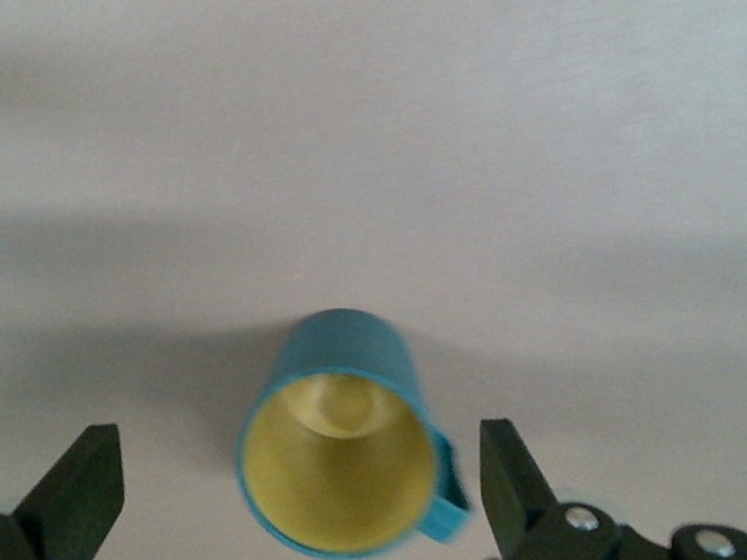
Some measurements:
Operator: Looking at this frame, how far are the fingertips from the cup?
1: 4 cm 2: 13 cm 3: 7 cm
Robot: 2
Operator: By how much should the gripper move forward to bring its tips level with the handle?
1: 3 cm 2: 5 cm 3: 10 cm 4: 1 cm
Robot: 3
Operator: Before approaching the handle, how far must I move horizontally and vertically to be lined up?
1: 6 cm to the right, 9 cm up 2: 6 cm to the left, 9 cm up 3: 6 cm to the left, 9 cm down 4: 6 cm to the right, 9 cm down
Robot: 4
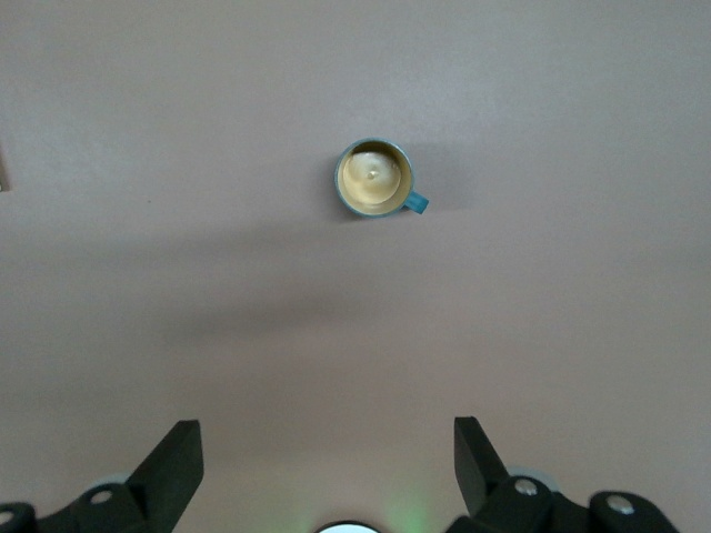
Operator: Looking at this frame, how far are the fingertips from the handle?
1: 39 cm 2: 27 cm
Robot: 1
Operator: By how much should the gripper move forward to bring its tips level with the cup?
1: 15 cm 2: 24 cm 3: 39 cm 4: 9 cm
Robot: 3
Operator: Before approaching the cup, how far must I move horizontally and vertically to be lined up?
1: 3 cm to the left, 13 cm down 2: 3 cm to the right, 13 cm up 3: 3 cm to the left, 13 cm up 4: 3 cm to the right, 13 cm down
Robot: 2
